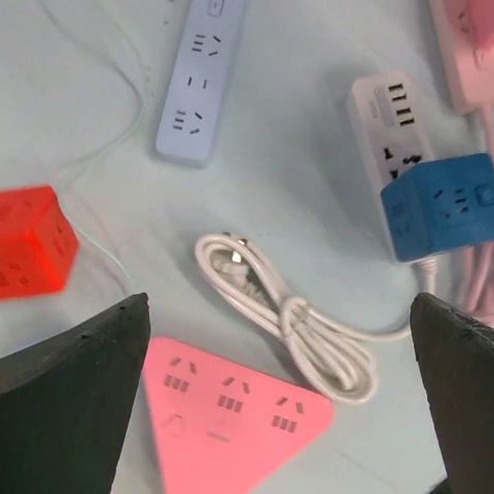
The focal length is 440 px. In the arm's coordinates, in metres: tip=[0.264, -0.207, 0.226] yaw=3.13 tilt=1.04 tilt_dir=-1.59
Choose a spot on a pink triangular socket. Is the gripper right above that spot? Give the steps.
Pink triangular socket: pixel (237, 421)
Spot straight below the gripper: (276, 316)
Error right in the image ≈ -0.028 m
Error up in the image ≈ -0.075 m
Image right, in the arm's axes = (cos(yaw), sin(yaw)) = (cos(3.13), sin(3.13)) = (-1.000, 0.012)
Image up, in the arm's axes = (-sin(yaw), cos(yaw)) = (-0.012, -1.000)
Move = error right × image right + error up × image up = -0.028 × (-1.000, 0.012) + (-0.075) × (-0.012, -1.000) = (0.029, 0.075) m
Target = tip + move = (0.264, -0.207) + (0.029, 0.075) = (0.293, -0.132) m
Distance to move = √(0.029² + 0.075²) = 0.080 m
Lined up (within 0.02 m)? 0.080 ≥ 0.02, so no
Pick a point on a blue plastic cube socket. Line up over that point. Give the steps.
Blue plastic cube socket: pixel (443, 201)
Spot straight below the gripper: (276, 316)
Error right in the image ≈ 0.107 m
Error up in the image ≈ 0.072 m
Image right, in the arm's axes = (cos(yaw), sin(yaw)) = (cos(3.13), sin(3.13)) = (-1.000, 0.012)
Image up, in the arm's axes = (-sin(yaw), cos(yaw)) = (-0.012, -1.000)
Move = error right × image right + error up × image up = 0.107 × (-1.000, 0.012) + 0.072 × (-0.012, -1.000) = (-0.108, -0.071) m
Target = tip + move = (0.264, -0.207) + (-0.108, -0.071) = (0.156, -0.278) m
Distance to move = √((-0.108)² + (-0.071)²) = 0.129 m
Lined up before moving (within 0.02 m)? 0.129 ≥ 0.02, so no
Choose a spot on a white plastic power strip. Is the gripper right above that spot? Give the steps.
White plastic power strip: pixel (212, 28)
Spot straight below the gripper: (276, 316)
Error right in the image ≈ -0.055 m
Error up in the image ≈ 0.240 m
Image right, in the arm's axes = (cos(yaw), sin(yaw)) = (cos(3.13), sin(3.13)) = (-1.000, 0.012)
Image up, in the arm's axes = (-sin(yaw), cos(yaw)) = (-0.012, -1.000)
Move = error right × image right + error up × image up = -0.055 × (-1.000, 0.012) + 0.240 × (-0.012, -1.000) = (0.052, -0.241) m
Target = tip + move = (0.264, -0.207) + (0.052, -0.241) = (0.316, -0.448) m
Distance to move = √(0.052² + (-0.241)²) = 0.247 m
Lined up (within 0.02 m)? 0.247 ≥ 0.02, so no
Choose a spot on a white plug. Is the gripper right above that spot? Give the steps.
White plug: pixel (385, 110)
Spot straight below the gripper: (276, 316)
Error right in the image ≈ 0.089 m
Error up in the image ≈ 0.167 m
Image right, in the arm's axes = (cos(yaw), sin(yaw)) = (cos(3.13), sin(3.13)) = (-1.000, 0.012)
Image up, in the arm's axes = (-sin(yaw), cos(yaw)) = (-0.012, -1.000)
Move = error right × image right + error up × image up = 0.089 × (-1.000, 0.012) + 0.167 × (-0.012, -1.000) = (-0.091, -0.166) m
Target = tip + move = (0.264, -0.207) + (-0.091, -0.166) = (0.173, -0.373) m
Distance to move = √((-0.091)² + (-0.166)²) = 0.189 m
Lined up (within 0.02 m)? 0.189 ≥ 0.02, so no
